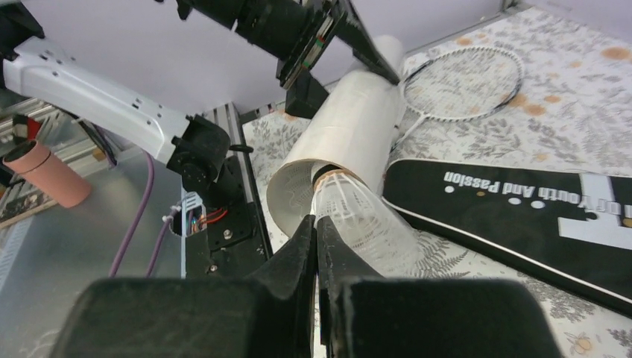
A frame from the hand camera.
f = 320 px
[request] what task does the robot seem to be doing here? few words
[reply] moving a shuttlecock into or out of a tube
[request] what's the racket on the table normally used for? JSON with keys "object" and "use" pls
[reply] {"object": "racket", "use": "hitting a shuttlecock in badminton"}
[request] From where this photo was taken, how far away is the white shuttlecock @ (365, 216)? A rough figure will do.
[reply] 17 cm
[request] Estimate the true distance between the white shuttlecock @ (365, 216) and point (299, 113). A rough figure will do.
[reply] 20 cm
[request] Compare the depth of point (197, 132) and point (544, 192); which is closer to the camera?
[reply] Point (544, 192)
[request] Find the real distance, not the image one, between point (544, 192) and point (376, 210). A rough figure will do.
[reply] 33 cm
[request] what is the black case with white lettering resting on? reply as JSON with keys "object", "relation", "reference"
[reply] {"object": "black case with white lettering", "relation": "on", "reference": "floral-patterned table surface"}
